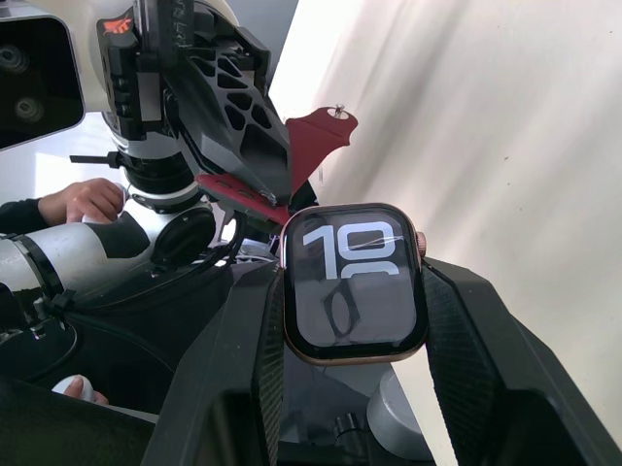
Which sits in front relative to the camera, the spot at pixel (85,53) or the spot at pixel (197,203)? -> spot at pixel (85,53)
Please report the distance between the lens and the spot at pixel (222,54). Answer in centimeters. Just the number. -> 13.3
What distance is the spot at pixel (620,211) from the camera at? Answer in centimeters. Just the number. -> 12.0
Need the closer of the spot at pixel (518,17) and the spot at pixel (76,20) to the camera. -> spot at pixel (76,20)
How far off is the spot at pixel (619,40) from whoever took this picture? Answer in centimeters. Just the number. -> 13.0
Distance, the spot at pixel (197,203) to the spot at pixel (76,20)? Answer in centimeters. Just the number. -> 19.6
